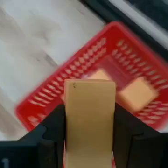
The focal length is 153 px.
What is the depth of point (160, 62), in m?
0.159
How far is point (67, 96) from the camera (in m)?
0.087
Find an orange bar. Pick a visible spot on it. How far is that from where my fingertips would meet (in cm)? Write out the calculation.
Where the fingertips would meet: pixel (82, 111), depth ≈ 10.9 cm
Orange bar: pixel (89, 114), depth ≈ 8.7 cm
Ahead = object depth − fingertip depth = 8.7 − 10.9 = -2.2 cm
Right of the fingertips ≈ 0.2 cm
Down from the fingertips ≈ -0.2 cm
Distance = √(ahead² + right² + down²) = √((-2.2)² + 0.2² + (-0.2)²) = 2.2 cm
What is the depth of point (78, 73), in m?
0.203
